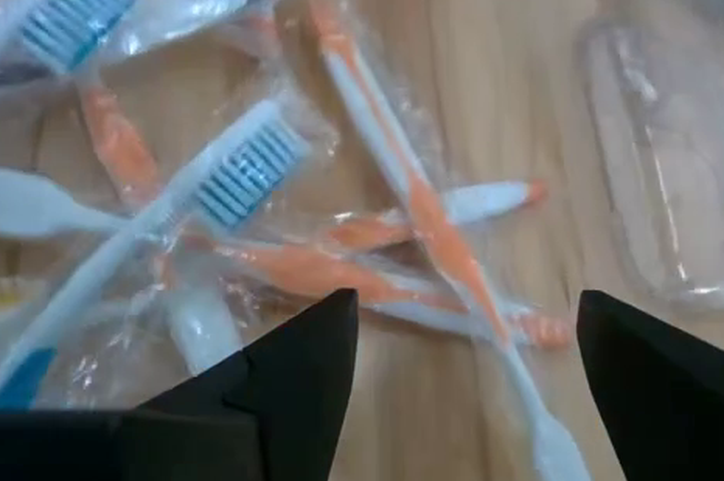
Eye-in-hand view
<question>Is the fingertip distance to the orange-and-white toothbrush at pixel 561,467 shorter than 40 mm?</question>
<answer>No</answer>
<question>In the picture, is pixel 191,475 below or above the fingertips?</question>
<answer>Below</answer>
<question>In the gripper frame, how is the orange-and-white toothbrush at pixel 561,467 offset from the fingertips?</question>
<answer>26 mm right, 51 mm down and 6 mm forward</answer>
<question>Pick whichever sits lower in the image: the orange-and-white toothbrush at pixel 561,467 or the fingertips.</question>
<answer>The orange-and-white toothbrush at pixel 561,467</answer>
